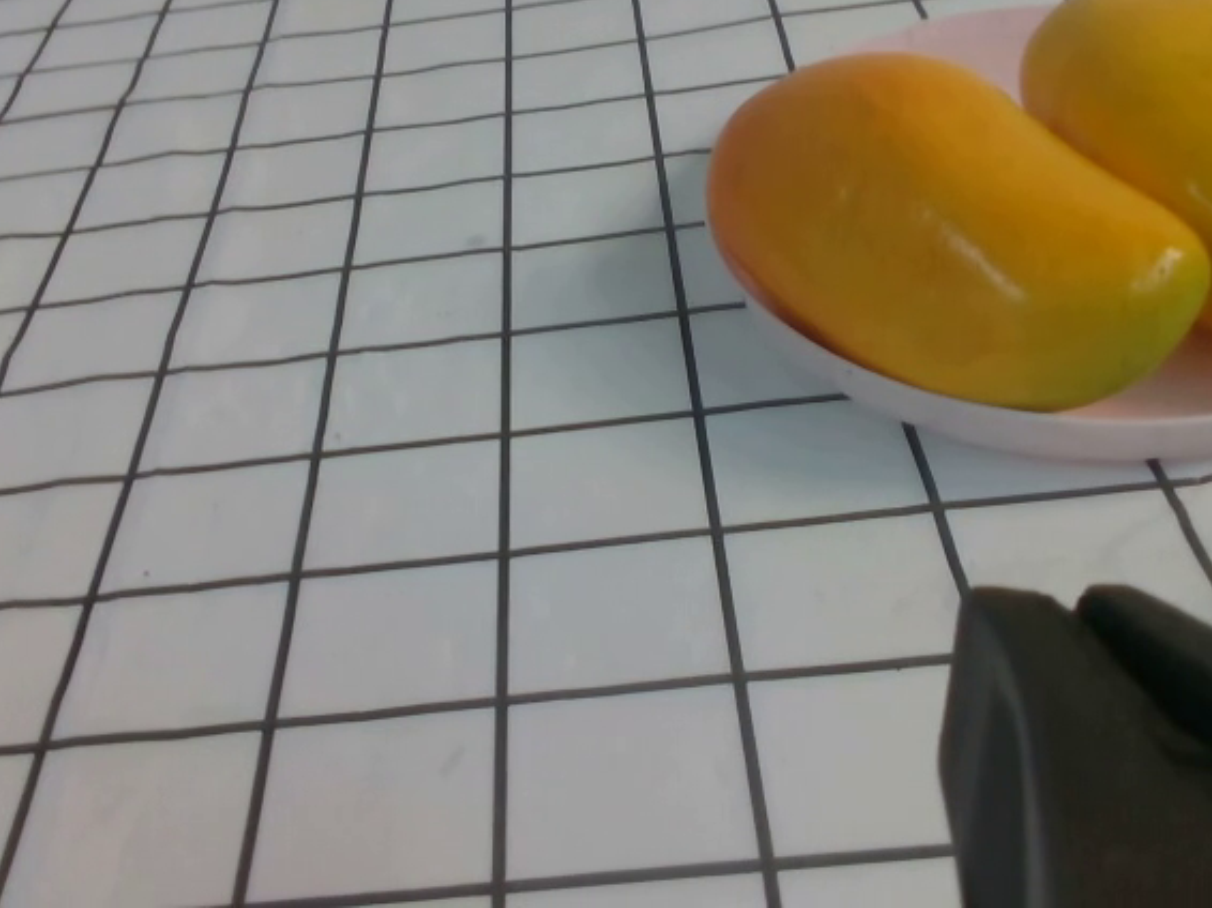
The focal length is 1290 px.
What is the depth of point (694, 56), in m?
0.463
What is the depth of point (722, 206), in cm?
33.0
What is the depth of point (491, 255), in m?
0.391
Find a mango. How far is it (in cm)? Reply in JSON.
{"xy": [941, 223], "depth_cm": 27.6}
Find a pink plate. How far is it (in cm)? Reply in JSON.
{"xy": [1037, 427], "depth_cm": 28.0}
